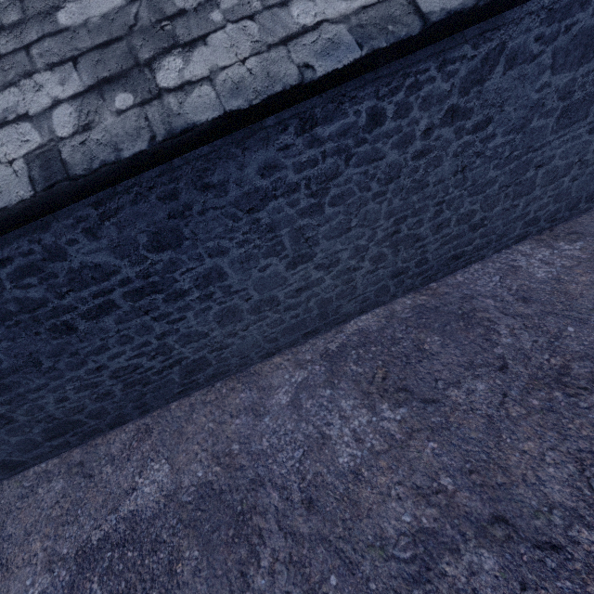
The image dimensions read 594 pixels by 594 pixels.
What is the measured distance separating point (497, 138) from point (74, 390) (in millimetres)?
5605

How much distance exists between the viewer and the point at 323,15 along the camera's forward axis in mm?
2303

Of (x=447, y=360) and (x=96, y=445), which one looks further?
(x=96, y=445)

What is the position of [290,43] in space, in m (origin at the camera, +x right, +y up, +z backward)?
(-0.05, 1.95, -2.28)

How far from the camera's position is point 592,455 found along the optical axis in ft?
7.83

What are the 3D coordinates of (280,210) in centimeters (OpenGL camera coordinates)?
(-16, 87, -298)

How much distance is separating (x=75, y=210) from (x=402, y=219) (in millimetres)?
3242

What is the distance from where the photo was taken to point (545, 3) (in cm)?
259

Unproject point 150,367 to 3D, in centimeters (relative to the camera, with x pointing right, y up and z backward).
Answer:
(-181, -87, -368)

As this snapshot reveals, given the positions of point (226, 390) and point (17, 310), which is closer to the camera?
point (17, 310)

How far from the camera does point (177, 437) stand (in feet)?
12.2

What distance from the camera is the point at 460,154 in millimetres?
3188

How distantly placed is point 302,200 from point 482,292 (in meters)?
2.66

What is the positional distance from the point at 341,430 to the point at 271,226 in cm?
226

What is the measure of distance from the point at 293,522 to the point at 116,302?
273 centimetres

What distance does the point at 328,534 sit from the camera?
8.39 feet

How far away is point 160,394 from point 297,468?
2135 millimetres

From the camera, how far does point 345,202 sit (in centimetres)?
313

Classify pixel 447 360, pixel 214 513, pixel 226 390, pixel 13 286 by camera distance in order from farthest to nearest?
pixel 226 390 → pixel 447 360 → pixel 214 513 → pixel 13 286

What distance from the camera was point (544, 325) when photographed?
328 centimetres

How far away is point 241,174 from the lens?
8.82 feet

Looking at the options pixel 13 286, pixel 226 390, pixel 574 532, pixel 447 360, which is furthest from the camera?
pixel 226 390

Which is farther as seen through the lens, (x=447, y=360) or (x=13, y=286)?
(x=447, y=360)
